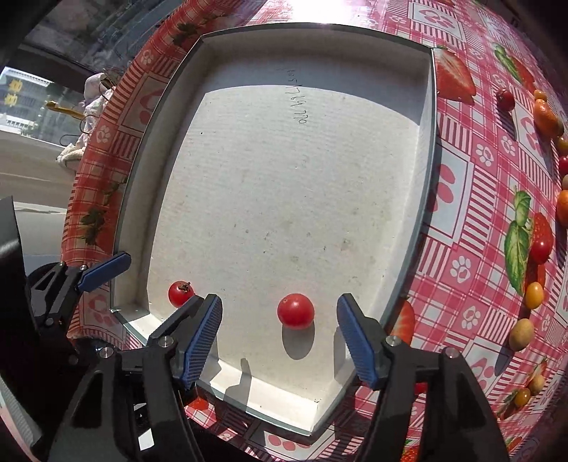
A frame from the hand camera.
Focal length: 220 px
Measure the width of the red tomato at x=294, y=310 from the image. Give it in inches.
0.9in
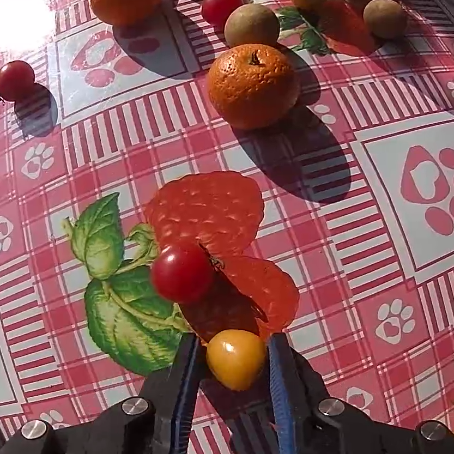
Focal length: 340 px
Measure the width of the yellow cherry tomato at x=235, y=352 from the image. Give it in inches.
0.8in
